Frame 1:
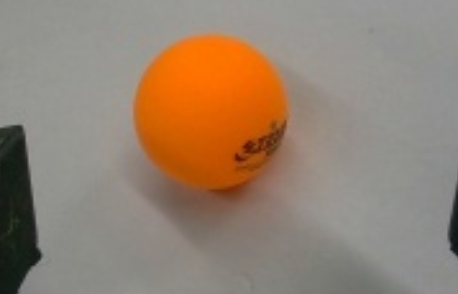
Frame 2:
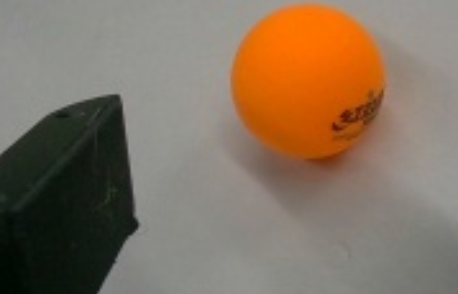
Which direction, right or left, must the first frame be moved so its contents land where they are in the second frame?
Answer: right
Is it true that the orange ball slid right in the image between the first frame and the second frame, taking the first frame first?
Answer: yes
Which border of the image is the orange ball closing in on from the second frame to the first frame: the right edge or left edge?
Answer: left edge
